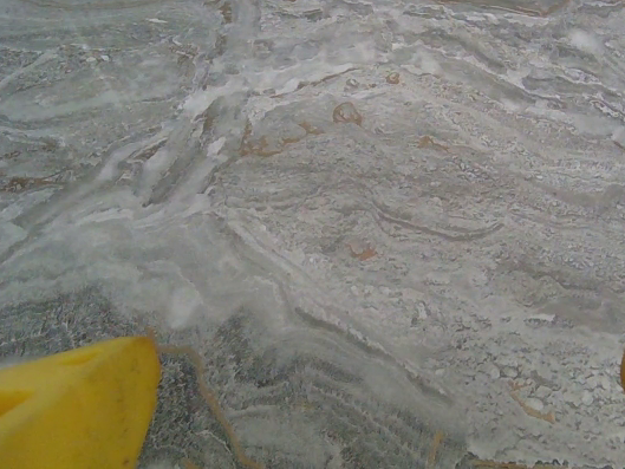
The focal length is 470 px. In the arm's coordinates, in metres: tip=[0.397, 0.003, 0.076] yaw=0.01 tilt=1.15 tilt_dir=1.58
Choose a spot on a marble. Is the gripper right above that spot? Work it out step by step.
Marble: at (388, 163)
Going straight down, the gripper lands at: (384, 430)
Offset right in the picture ≈ 0.001 m
Offset up in the picture ≈ 0.105 m
Picture right, in the arm's axes = (cos(yaw), sin(yaw)) = (cos(0.01), sin(0.01)) = (1.000, 0.010)
Picture up, in the arm's axes = (-sin(yaw), cos(yaw)) = (-0.010, 1.000)
Move = offset right × picture right + offset up × picture up = 0.001 × (1.000, 0.010) + 0.105 × (-0.010, 1.000) = (0.000, 0.105) m
Target = tip + move = (0.397, 0.003) + (0.000, 0.105) = (0.397, 0.108) m
Length of the move = √(0.000² + 0.105²) = 0.105 m
Lined up (within 0.02 m)? 0.105 ≥ 0.02, so no
